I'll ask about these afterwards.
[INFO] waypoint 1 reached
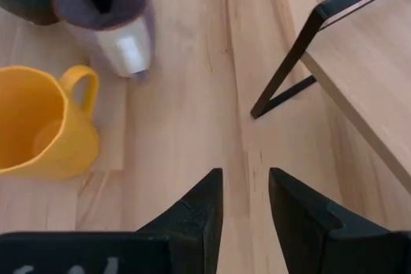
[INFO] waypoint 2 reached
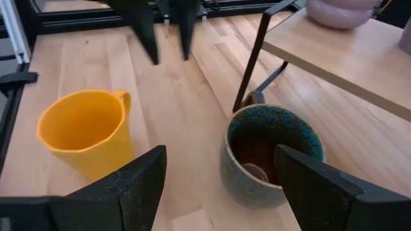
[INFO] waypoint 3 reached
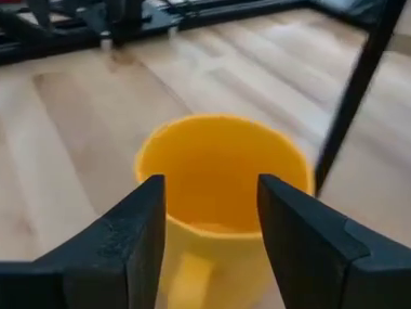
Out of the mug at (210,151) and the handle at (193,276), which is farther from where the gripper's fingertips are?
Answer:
mug
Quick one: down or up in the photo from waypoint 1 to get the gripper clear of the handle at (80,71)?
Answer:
down
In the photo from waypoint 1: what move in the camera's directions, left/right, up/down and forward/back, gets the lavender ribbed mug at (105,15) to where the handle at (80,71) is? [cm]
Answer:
left by 1.1, down by 6.3 and back by 2.7
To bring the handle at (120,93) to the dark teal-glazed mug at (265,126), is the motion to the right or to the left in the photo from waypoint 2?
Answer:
right
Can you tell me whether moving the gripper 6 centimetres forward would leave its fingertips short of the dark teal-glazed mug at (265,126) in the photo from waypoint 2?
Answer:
Yes.
